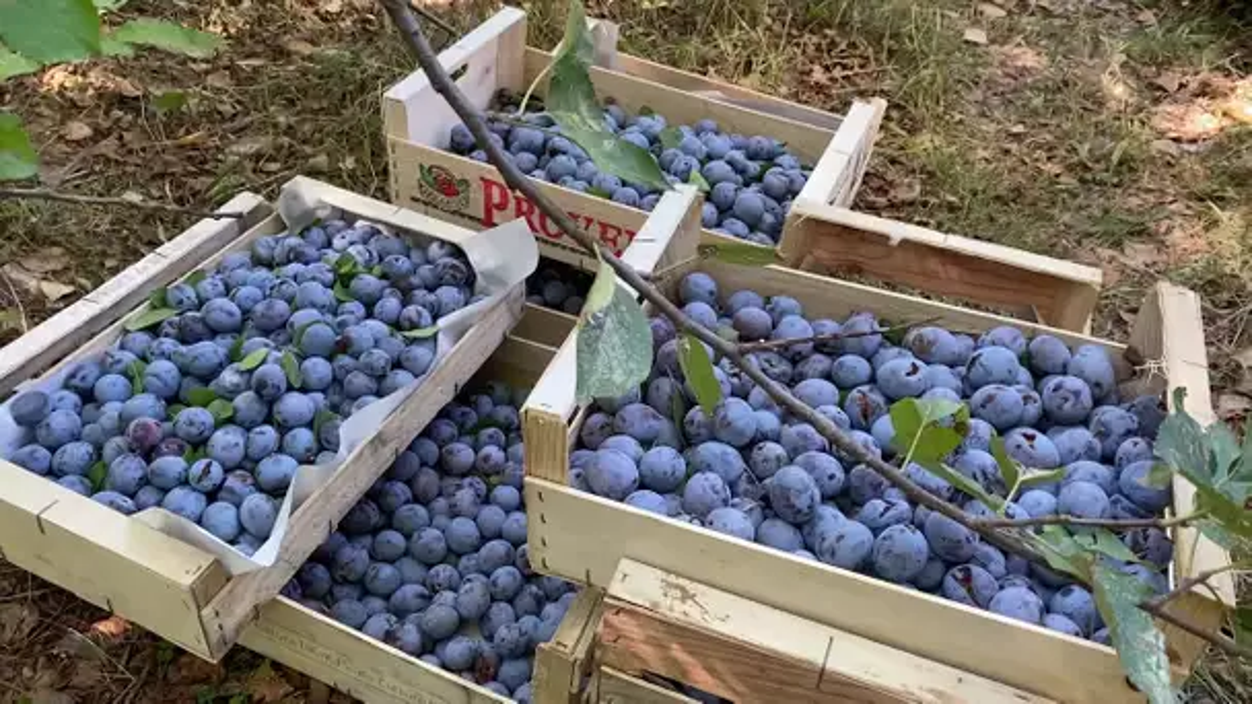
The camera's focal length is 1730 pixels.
Between point x=627, y=550 and the green leaf near x=612, y=340, which is at greater depth?
Options: the green leaf near x=612, y=340 | point x=627, y=550
point x=627, y=550
Measure the straight-line distance from point x=633, y=336 to point x=627, y=550.
Options: 0.4 meters | 0.2 meters | 0.1 meters
0.4 meters
Point x=1063, y=602 is how far from the green leaf near x=612, y=340?
Options: 0.2 meters | 0.1 meters | 0.5 meters | 0.3 meters
0.5 meters
